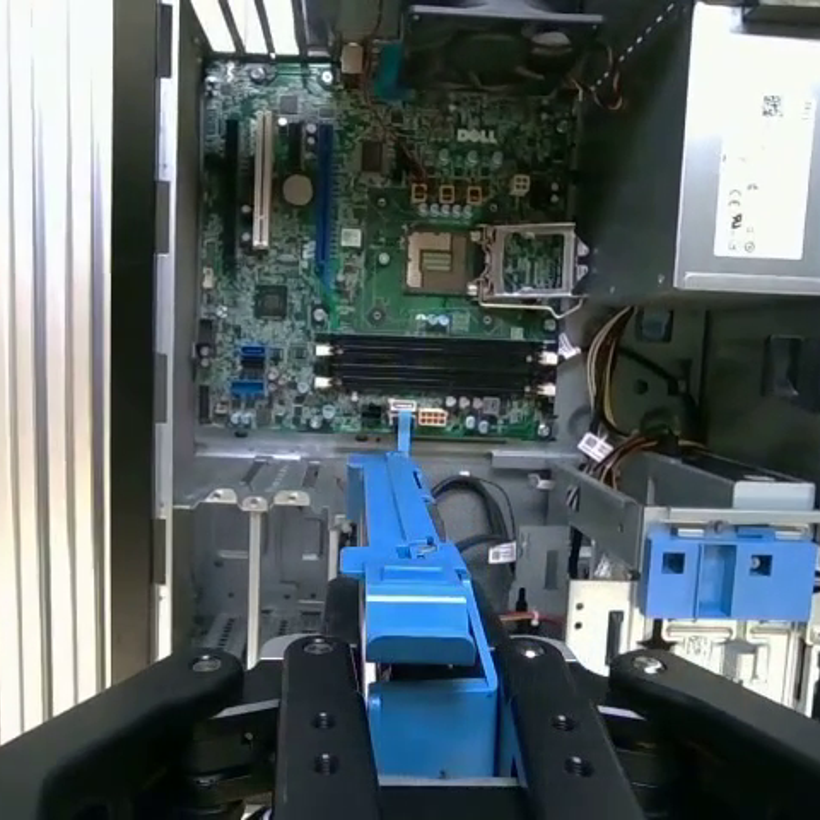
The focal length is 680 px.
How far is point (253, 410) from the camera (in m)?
0.462
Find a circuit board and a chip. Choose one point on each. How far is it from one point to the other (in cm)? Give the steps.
Circuit board: pixel (344, 257), depth: about 45.2 cm
Chip: pixel (272, 298), depth: about 45.3 cm
Gap across the image: about 5.5 cm
Depth gap = 45.3 - 45.2 = 0.1 cm
Distance = sqrt(gap across the image^2 + depth gap^2) = sqrt(5.5^2 + 0.1^2) = 5.5 cm
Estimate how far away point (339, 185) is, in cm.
44.7
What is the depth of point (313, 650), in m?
0.114
